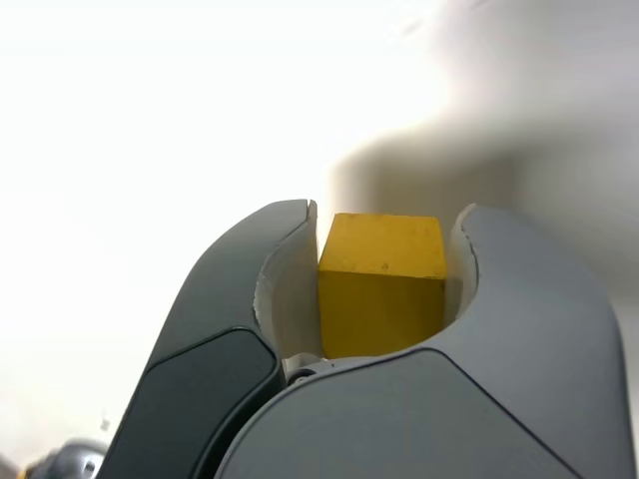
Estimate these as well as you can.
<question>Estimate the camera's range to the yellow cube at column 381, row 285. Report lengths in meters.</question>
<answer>0.116 metres from the camera.</answer>
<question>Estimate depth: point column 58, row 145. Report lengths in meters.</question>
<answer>Maybe 0.218 metres.</answer>
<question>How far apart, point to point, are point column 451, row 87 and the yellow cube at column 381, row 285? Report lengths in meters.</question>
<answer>About 0.094 metres.</answer>
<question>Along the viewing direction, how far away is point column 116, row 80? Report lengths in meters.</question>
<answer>About 0.190 metres from the camera.</answer>
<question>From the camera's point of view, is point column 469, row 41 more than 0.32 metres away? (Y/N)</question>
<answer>N</answer>
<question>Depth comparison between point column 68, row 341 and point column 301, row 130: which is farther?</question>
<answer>I'd go with point column 68, row 341.</answer>
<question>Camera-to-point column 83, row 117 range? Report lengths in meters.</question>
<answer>0.205 metres, roughly.</answer>
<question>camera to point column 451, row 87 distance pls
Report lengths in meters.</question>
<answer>Approximately 0.159 metres.</answer>
